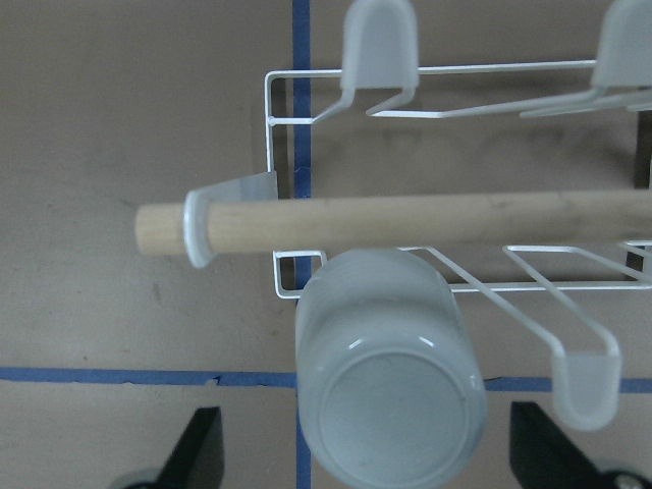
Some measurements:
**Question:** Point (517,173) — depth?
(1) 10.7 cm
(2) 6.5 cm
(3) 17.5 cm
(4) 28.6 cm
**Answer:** (4) 28.6 cm

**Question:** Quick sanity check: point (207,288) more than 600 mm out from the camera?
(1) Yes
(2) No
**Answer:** (2) No

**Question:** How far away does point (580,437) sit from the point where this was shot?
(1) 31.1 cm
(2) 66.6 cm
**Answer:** (1) 31.1 cm

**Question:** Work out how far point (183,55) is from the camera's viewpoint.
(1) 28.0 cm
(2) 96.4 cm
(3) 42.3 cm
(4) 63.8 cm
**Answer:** (1) 28.0 cm

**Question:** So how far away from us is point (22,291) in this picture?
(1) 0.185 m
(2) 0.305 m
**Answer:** (2) 0.305 m

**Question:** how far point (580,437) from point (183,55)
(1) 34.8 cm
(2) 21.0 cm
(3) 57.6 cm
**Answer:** (1) 34.8 cm

